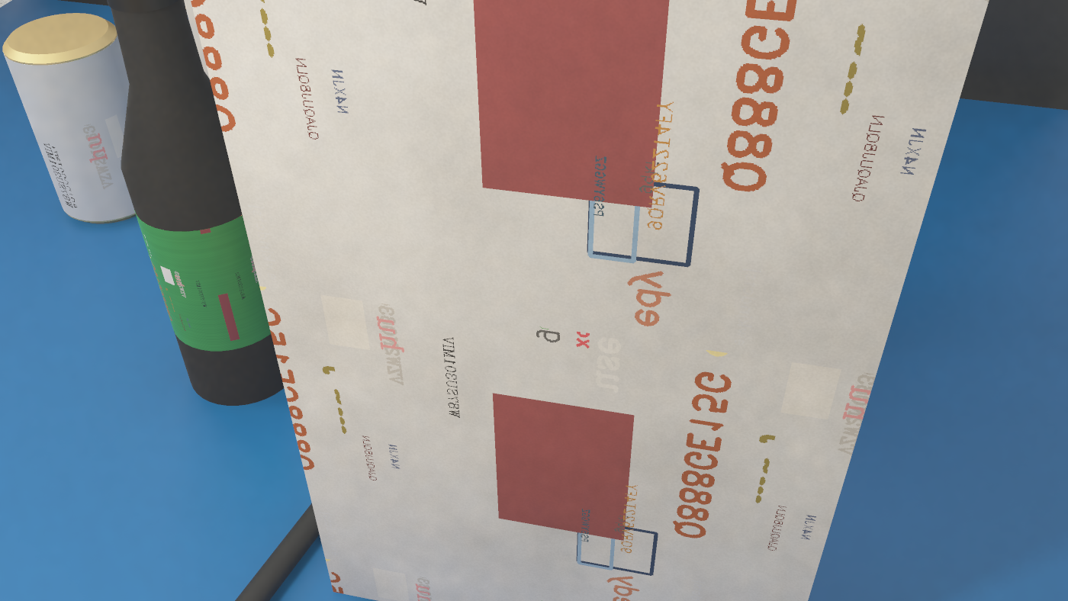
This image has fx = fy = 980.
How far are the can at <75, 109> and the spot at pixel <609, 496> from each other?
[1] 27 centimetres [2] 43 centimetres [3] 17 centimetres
2
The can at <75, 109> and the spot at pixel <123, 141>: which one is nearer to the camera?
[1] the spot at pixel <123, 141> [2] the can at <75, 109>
1
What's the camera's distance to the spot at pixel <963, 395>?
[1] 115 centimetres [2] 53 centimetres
2
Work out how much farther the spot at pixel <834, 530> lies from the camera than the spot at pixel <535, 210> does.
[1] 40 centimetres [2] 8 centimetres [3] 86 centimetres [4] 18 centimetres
4
